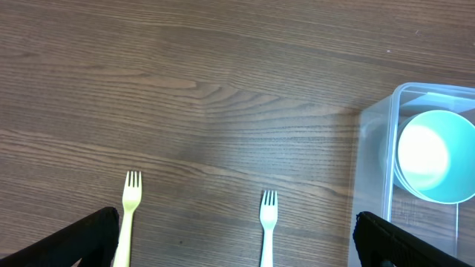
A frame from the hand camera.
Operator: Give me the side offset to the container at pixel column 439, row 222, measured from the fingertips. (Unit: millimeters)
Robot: 304 mm to the right
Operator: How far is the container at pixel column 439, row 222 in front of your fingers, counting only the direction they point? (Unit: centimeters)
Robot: Approximately 19.4 cm
